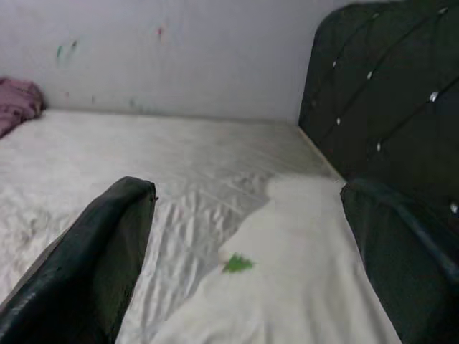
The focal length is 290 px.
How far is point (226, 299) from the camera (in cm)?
38.8
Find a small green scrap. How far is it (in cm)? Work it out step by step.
Pixel: (238, 264)
Opposite edges: (226, 263), (252, 263)
Span in pixels = 252 - 226 = 26 px
Real span ~ 4.0 cm
Depth = focal length * real span / span in pixels = 290 * 4.0 / 26 = 44.6 cm
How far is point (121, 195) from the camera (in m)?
0.079
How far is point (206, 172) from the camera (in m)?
0.967
